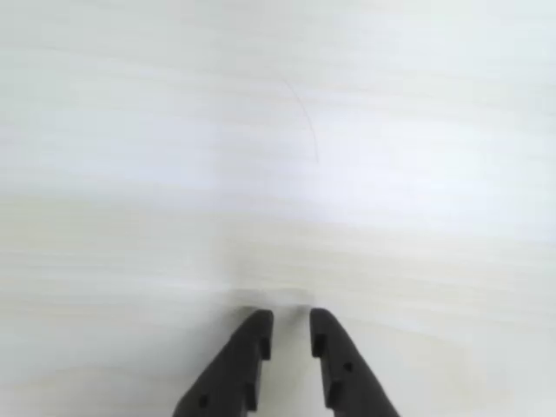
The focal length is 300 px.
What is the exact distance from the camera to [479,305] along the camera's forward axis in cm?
11.8

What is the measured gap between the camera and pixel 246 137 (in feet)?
0.376

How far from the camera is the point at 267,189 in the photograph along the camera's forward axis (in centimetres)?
11.5

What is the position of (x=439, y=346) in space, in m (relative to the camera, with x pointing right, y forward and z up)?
(0.073, 0.118, -0.046)

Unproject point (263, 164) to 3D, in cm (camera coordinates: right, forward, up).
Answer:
(0.4, 11.5, 2.4)

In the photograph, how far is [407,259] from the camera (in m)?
0.117

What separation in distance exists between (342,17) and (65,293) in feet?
0.484

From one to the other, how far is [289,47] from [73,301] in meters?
0.126

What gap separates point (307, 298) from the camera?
11.7 centimetres

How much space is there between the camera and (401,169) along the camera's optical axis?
11.7 centimetres

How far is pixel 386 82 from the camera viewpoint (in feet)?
0.379

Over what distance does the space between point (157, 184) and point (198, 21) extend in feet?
0.205

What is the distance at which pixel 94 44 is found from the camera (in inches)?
4.41

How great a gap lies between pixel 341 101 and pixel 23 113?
4.72 inches

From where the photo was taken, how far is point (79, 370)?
0.377 feet

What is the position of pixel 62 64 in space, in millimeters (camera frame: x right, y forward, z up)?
(-71, 112, 61)

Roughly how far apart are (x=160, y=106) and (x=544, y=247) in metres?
0.161

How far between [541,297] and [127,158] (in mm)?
172
